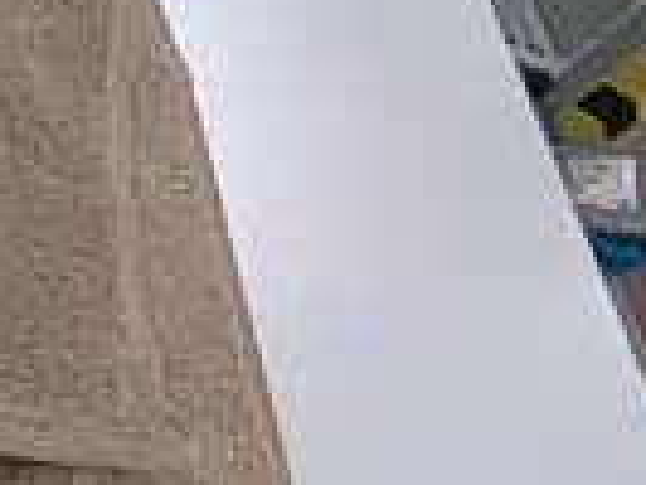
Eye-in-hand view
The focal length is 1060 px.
Query: I'd like to know which is nearer the camera: the point at (85, 327) or the point at (483, 167).
Result: the point at (85, 327)
Query: The point at (493, 244) vs the point at (55, 65), which is nearer the lens?
Result: the point at (55, 65)
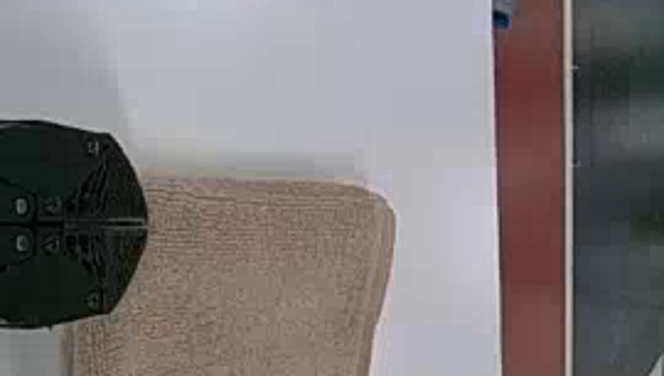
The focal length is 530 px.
Query: I'd like to know which is nearer the camera: the point at (529, 74) or the point at (478, 264).
Result: the point at (478, 264)
Query: The point at (559, 261) vs the point at (498, 148), which is nearer the lens?
Result: the point at (498, 148)
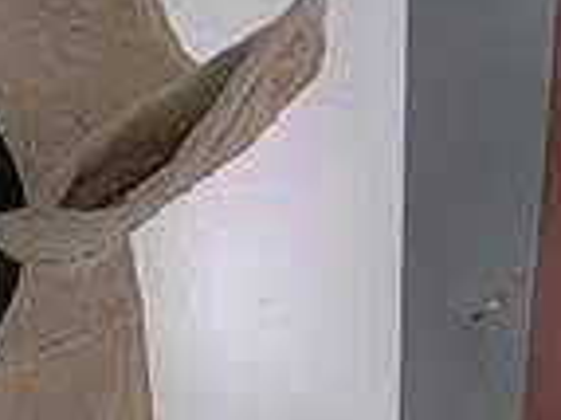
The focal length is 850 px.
Query: I'd like to know which is nearer the camera: the point at (190, 308) or the point at (425, 249).
Result: the point at (190, 308)
Query: The point at (9, 33) vs the point at (468, 115), which is nearer the lens?
Result: the point at (9, 33)
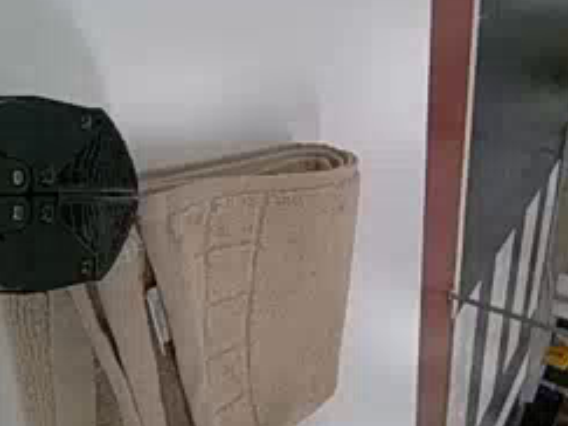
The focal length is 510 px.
Query: I'd like to know which is nearer the camera: the point at (520, 422) or the point at (534, 232).
Result: the point at (534, 232)
Query: The point at (435, 148) vs the point at (370, 146), which is nearer the lens?
Result: the point at (370, 146)
